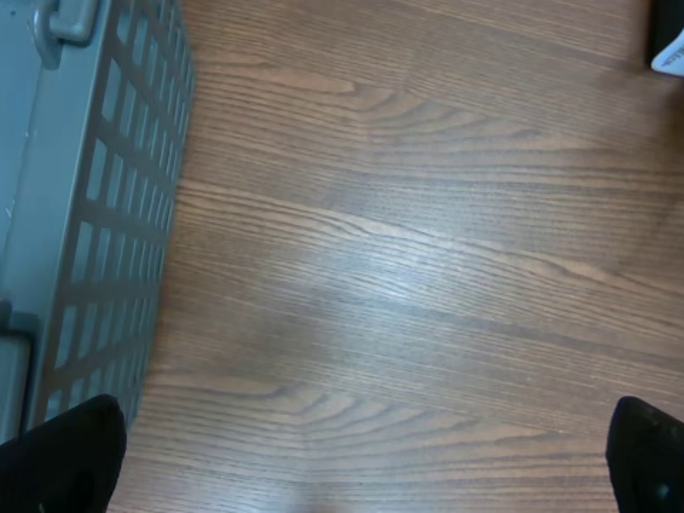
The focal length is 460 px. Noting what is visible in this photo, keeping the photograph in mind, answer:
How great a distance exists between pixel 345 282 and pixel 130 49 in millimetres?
256

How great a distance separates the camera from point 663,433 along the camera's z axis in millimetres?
72

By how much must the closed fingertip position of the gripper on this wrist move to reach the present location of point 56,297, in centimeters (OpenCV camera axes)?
(-11.0, -1.9, 8.2)

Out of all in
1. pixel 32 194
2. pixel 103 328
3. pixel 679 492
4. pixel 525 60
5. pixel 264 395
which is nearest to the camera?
pixel 679 492

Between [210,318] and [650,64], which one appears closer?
[210,318]

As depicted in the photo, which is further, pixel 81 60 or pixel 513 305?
pixel 513 305

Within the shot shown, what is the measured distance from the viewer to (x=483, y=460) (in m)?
0.419

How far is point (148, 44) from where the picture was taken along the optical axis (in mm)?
250

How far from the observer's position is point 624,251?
44.2 cm

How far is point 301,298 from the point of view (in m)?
0.418

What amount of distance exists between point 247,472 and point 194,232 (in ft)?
0.705

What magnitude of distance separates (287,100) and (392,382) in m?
0.275

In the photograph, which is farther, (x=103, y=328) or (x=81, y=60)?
(x=103, y=328)

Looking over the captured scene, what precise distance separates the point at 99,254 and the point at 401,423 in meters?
0.300

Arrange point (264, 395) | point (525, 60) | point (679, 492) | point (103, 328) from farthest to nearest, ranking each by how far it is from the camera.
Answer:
1. point (525, 60)
2. point (264, 395)
3. point (103, 328)
4. point (679, 492)

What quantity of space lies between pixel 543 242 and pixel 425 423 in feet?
0.669

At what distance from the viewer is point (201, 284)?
0.412 meters

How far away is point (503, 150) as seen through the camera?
43.9 centimetres

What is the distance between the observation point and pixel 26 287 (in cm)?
17.2

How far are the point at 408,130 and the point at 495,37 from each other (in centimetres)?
13.0

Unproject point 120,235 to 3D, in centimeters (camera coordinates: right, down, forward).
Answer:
(-11.8, -1.1, 25.1)

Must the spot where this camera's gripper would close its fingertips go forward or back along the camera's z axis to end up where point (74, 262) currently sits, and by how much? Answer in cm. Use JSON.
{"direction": "forward", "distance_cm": 9.6}

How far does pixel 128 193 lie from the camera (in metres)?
0.254

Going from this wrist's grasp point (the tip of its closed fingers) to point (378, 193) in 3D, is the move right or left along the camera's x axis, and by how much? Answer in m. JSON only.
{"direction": "right", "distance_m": 0.031}

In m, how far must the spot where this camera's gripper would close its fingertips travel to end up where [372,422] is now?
0.341

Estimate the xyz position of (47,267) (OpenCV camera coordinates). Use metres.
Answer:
(-0.108, 0.004, 0.173)

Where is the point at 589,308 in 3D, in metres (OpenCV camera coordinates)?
(0.239, 0.050, 0.436)
